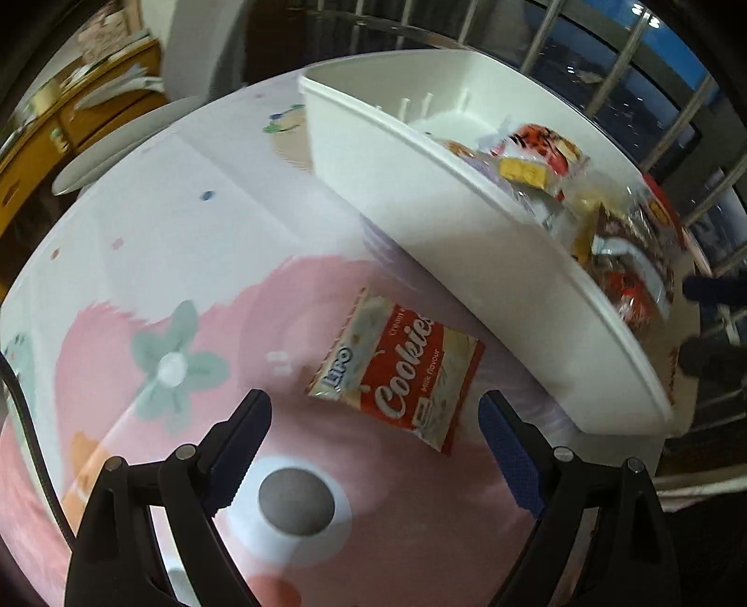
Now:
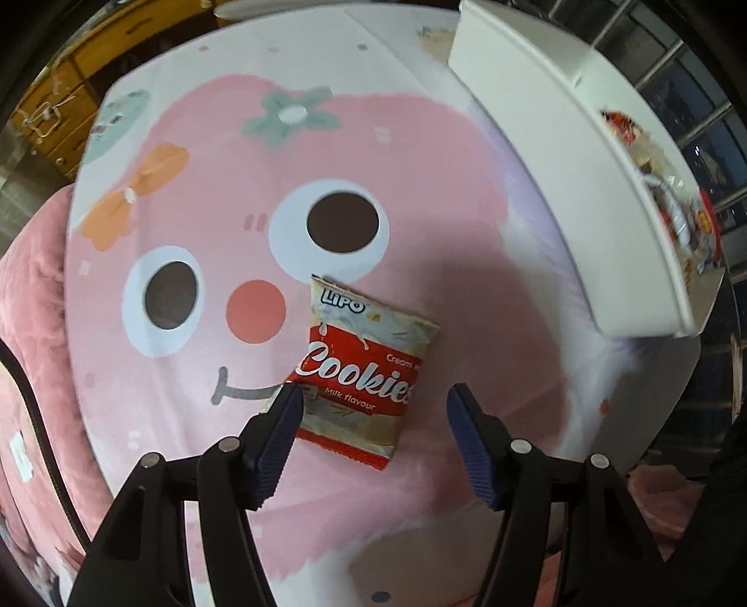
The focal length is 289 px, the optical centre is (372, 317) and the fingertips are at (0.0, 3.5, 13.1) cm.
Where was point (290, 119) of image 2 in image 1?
[172, 379]
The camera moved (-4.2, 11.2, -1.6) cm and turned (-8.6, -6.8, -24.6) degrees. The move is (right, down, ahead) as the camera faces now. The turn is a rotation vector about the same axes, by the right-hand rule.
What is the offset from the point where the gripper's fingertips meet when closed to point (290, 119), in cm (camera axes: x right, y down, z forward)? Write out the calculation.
Same point in image 1: (172, 379)
Lens distortion: too large to triangulate
Estimated depth ≈ 17.0 cm
Right of the camera ≈ -6.0 cm
Down from the camera ≈ -14.6 cm
Offset = (right, down, depth) − fingertips = (-6.0, -14.6, 17.0) − (0.0, 3.5, 13.1) = (-6.0, -18.1, 3.9) cm
Between the fingers? no
